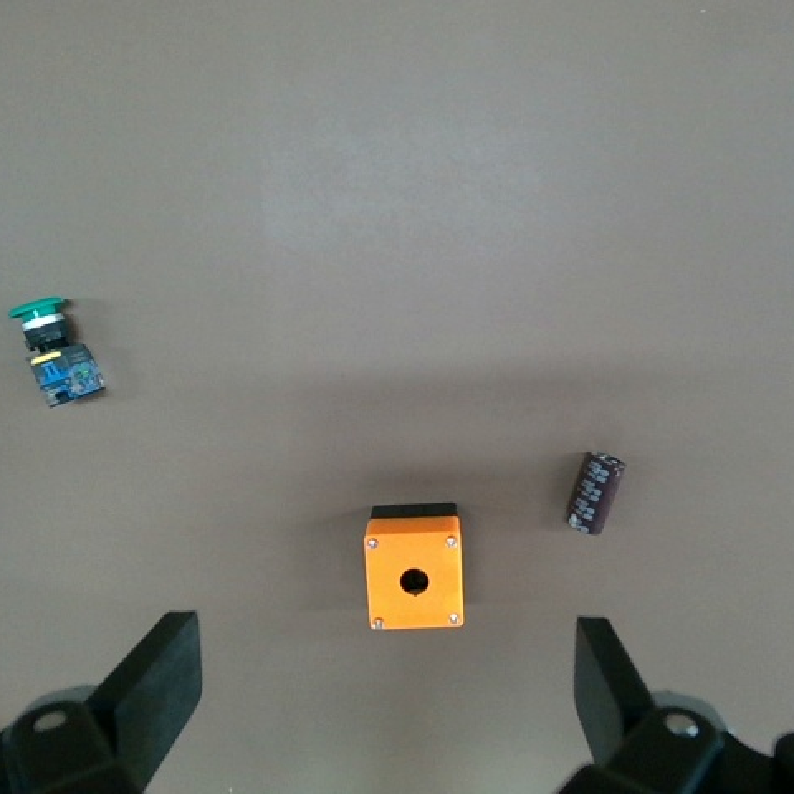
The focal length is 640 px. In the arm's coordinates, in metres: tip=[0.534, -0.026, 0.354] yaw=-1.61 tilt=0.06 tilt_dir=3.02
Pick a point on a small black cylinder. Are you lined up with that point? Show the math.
Small black cylinder: at (596, 490)
Spot straight below the gripper: (420, 397)
Gap right in the image ~ 0.139 m
Gap up in the image ~ -0.073 m
Image right, in the arm's axes = (cos(yaw), sin(yaw)) = (cos(-1.61), sin(-1.61)) = (-0.039, -0.999)
Image up, in the arm's axes = (-sin(yaw), cos(yaw)) = (0.999, -0.039)
Move = gap right * image right + gap up * image up = 0.139 * (-0.039, -0.999) + (-0.073) * (0.999, -0.039) = (-0.078, -0.136) m
Target = tip + move = (0.534, -0.026) + (-0.078, -0.136) = (0.456, -0.162) m
Length of the move = sqrt((-0.078)**2 + (-0.136)**2) = 0.157 m
Lined up (within 0.02 m)? 0.157 >= 0.02, so no
